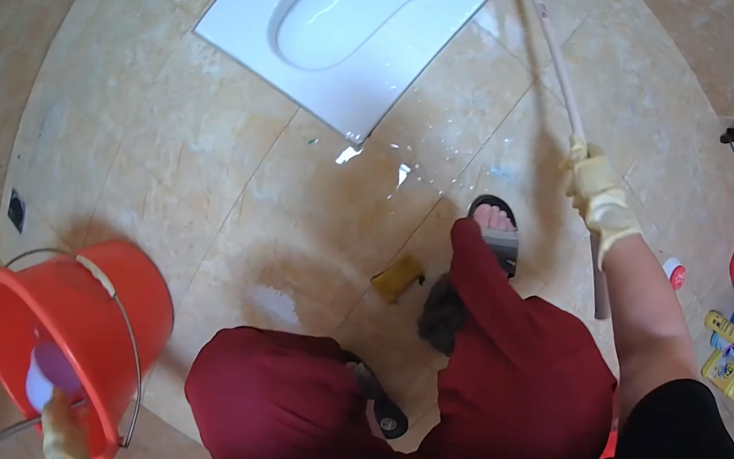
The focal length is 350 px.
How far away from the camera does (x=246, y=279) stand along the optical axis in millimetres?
665

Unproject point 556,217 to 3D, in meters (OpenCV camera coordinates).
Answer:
(0.382, -0.028, 0.640)

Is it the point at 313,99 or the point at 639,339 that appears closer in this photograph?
the point at 639,339

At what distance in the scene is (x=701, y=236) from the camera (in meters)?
0.635

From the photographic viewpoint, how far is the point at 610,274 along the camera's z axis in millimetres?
344

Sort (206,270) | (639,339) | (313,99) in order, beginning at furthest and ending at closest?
(206,270)
(313,99)
(639,339)

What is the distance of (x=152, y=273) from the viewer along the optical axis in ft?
2.144

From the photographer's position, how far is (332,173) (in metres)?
0.617

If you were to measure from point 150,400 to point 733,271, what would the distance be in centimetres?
184.8

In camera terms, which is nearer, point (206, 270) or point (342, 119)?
point (342, 119)

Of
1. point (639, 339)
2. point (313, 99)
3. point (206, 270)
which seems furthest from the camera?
point (206, 270)

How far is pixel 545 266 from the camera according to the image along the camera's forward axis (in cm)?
65.2

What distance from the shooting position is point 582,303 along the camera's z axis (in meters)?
0.694

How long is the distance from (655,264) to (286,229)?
0.586 meters

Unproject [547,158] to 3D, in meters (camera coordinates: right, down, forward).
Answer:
(0.351, -0.142, 0.615)

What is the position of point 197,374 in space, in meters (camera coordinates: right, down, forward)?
(-0.186, 0.152, 0.322)

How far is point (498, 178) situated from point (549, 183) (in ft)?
0.393

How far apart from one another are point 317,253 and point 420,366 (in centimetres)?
31.9

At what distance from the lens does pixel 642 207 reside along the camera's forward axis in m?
0.628

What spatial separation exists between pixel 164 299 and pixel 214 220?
0.217 m

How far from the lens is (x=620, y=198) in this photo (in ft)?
1.256

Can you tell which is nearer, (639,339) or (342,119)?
(639,339)

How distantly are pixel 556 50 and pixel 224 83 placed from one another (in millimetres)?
581
